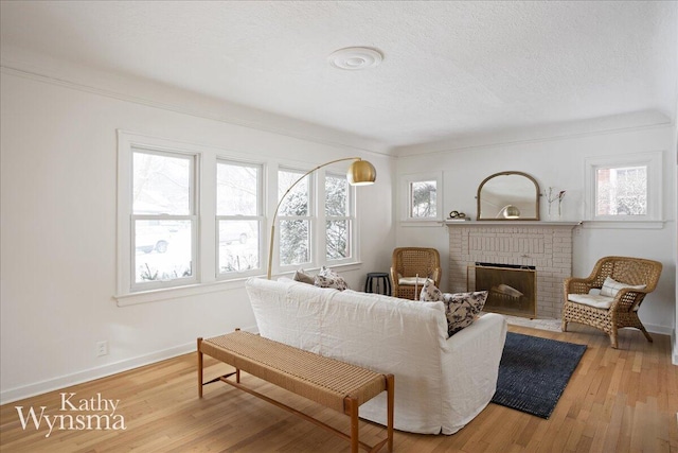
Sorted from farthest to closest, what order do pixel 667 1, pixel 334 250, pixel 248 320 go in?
pixel 334 250 > pixel 248 320 > pixel 667 1

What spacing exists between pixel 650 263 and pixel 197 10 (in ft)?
16.2

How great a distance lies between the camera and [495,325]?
2805 millimetres

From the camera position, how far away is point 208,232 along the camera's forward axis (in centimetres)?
407

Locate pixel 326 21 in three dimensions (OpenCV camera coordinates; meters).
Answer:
(-0.07, -1.26, 2.44)

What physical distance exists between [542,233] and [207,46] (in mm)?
4606

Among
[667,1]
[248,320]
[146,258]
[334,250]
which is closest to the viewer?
[667,1]

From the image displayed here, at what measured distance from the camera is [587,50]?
284cm

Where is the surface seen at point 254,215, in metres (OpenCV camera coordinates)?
(-0.97, -0.12, 4.56)

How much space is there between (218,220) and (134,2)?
230 centimetres

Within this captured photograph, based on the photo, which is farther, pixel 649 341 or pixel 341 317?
pixel 649 341

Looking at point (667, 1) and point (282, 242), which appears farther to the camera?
point (282, 242)

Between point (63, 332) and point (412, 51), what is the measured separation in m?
3.40

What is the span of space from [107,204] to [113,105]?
0.84m

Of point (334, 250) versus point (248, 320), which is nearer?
point (248, 320)

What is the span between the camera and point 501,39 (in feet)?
8.79

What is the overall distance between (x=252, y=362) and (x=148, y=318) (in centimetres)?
160

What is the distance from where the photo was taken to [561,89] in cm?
371

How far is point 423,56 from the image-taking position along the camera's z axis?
2.96m

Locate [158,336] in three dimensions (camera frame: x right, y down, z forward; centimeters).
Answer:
(-167, 102, 366)

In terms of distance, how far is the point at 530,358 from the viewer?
12.2ft

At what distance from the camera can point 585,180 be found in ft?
16.5

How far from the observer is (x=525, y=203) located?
216 inches
